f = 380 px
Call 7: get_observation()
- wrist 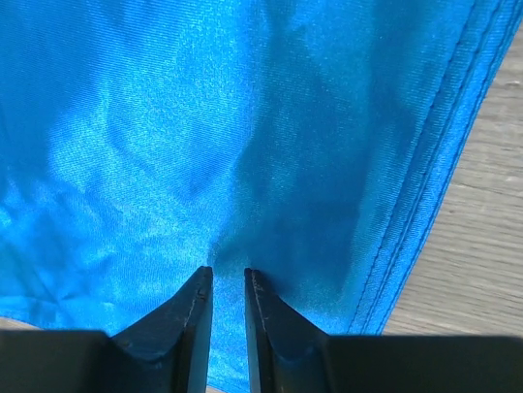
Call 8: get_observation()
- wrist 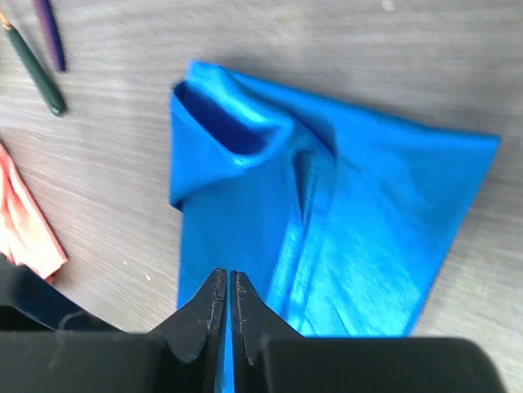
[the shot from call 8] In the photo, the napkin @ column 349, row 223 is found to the right of the gripper.
